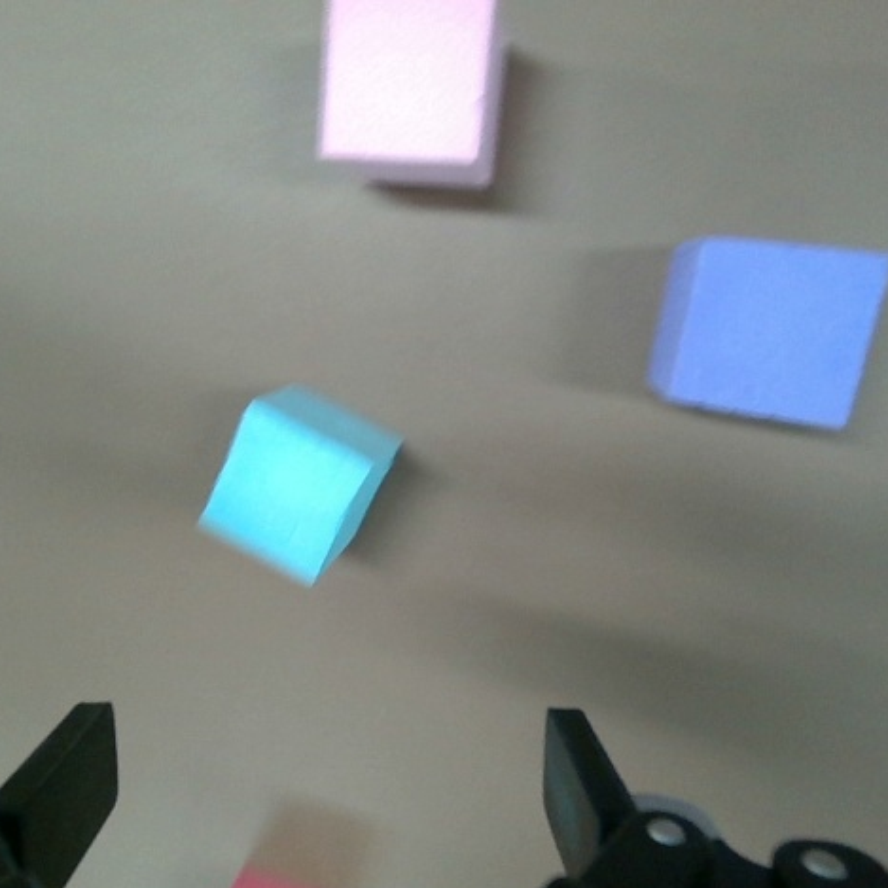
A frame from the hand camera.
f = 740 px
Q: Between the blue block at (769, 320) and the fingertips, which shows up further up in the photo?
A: the blue block at (769, 320)
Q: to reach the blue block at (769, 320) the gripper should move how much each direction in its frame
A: 146mm right, 96mm up, 101mm forward
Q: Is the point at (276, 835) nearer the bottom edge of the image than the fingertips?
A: yes
